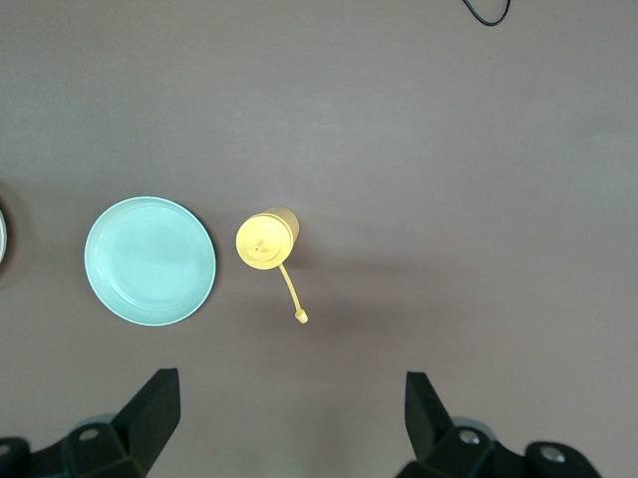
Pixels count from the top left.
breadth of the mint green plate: 8 in
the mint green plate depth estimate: 23 in
